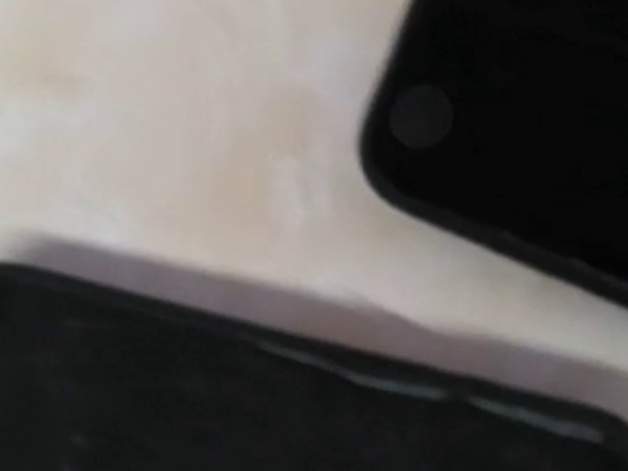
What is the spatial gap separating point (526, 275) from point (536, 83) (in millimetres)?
37

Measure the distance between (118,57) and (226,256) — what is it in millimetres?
51

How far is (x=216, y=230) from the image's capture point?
0.208 m

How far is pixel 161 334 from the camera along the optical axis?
204mm

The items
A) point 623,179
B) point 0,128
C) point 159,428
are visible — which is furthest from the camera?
point 0,128

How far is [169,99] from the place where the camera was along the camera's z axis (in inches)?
8.39

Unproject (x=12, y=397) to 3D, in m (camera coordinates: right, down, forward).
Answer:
(-0.066, 0.036, 0.214)

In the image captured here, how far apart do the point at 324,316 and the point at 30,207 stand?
0.238 ft

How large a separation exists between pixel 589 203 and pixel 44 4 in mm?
130

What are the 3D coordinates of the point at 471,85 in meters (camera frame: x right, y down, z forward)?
(0.030, -0.028, 0.186)

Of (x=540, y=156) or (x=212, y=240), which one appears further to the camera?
(x=212, y=240)

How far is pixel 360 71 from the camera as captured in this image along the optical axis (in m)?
0.202

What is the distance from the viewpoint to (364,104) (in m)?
0.201

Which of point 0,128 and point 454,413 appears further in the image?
point 0,128

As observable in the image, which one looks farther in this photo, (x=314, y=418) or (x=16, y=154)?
(x=16, y=154)

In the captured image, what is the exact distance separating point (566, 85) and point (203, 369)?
0.297 feet

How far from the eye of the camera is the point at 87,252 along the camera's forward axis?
0.216 meters

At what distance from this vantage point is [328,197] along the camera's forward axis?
0.662 feet

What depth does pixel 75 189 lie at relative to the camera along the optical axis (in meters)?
0.218

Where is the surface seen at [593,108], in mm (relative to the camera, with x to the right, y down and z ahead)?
(51, -23, 179)

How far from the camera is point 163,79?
0.702 ft

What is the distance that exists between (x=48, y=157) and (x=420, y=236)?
86mm

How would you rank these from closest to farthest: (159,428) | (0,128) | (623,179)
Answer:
(623,179) < (159,428) < (0,128)
